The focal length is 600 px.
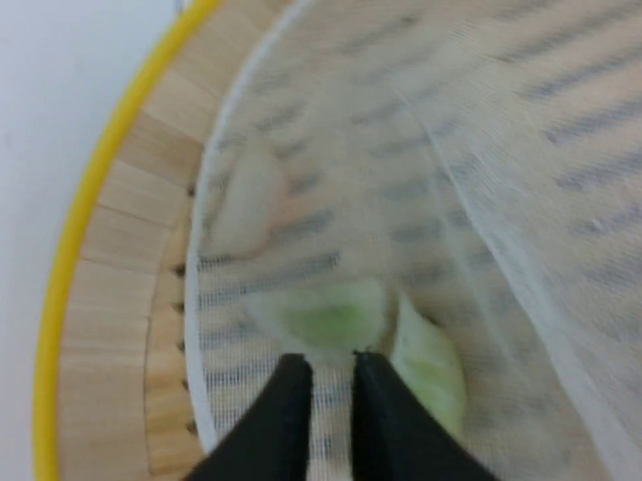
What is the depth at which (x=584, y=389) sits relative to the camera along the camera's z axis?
0.159 meters

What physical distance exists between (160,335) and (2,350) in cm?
5.6

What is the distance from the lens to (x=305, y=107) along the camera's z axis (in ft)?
0.669

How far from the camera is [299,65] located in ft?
0.668

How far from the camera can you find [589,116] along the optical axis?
0.174 m

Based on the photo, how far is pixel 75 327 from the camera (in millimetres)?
186

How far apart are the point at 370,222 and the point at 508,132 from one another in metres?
0.049

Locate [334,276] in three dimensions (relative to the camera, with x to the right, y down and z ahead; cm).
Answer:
(0.4, 1.1, 19.1)

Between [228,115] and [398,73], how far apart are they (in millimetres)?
59

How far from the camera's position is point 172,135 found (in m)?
0.197

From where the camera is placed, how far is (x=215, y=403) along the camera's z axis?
191 millimetres

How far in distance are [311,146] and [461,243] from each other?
60 mm

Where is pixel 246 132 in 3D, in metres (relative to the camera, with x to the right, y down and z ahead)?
(-0.025, -0.037, 0.205)

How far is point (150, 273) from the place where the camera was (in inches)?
7.84

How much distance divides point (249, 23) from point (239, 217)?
0.063 metres

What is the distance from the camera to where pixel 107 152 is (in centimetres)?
19.4

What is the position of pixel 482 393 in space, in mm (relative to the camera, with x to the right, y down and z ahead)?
(44, 42, 166)
